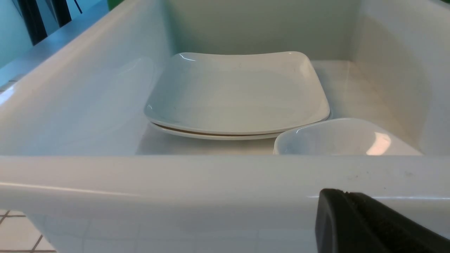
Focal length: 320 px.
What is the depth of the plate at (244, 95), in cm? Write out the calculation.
Physical size ≈ 24.0 cm
Opposite edges: (150, 94), (324, 93)
Size in the image = √((324 − 150)² + (94 − 93)²) = 174 px
Depth = focal length × physical size ÷ size in the image = 320 × 24.0 ÷ 174 = 44.1 cm
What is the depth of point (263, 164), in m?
0.133
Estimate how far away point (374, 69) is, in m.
0.490
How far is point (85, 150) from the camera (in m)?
0.276
